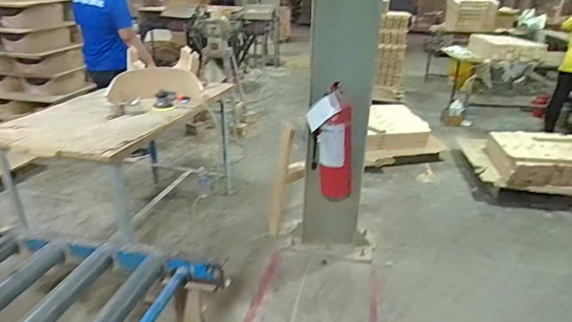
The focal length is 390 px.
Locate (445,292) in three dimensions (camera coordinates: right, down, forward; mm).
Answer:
(718, 592, 1775)

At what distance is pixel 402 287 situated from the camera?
1835 mm

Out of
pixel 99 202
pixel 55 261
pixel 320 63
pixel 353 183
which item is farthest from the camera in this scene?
pixel 99 202

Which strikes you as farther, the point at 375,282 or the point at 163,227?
the point at 163,227

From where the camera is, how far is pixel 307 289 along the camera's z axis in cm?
184.9

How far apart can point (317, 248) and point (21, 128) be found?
152.5 cm

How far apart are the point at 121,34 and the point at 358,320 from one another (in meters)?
2.267

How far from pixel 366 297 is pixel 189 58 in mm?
1556

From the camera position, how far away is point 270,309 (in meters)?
1.778

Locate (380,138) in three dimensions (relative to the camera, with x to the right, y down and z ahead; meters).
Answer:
(0.678, -0.165, 2.842)

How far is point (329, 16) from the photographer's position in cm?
161.6

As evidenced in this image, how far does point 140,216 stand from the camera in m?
2.470

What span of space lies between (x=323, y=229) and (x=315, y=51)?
945mm

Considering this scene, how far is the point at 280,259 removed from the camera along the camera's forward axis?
202.5cm

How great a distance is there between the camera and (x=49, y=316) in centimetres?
91.7

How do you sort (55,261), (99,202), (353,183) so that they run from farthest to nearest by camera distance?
1. (99,202)
2. (353,183)
3. (55,261)

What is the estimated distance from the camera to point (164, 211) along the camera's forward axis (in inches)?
100.11

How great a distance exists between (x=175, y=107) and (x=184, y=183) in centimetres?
73.0

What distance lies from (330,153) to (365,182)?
3.179 feet

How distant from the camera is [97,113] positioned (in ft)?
6.085

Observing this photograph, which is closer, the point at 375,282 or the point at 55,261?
the point at 55,261

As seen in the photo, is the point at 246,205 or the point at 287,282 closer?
the point at 287,282

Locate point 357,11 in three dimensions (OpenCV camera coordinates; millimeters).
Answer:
(279, -584, 1542)
